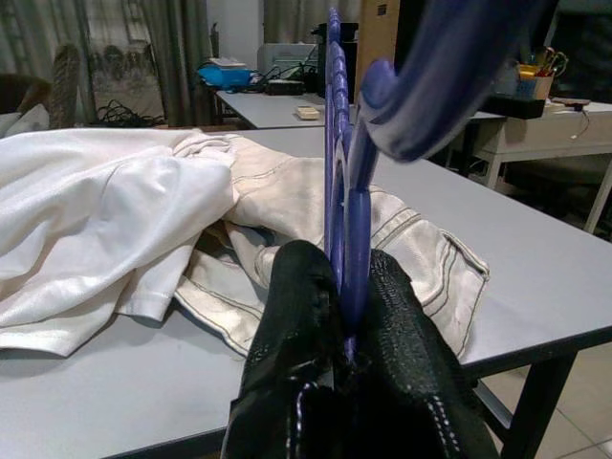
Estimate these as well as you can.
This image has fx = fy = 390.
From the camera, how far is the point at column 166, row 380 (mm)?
around 214 mm
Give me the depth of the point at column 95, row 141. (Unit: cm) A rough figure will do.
around 32 cm
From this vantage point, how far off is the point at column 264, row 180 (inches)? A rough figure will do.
around 13 in
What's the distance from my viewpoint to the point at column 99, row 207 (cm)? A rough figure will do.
around 25 cm
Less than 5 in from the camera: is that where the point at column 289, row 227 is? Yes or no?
no
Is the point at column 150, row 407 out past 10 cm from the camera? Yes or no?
yes
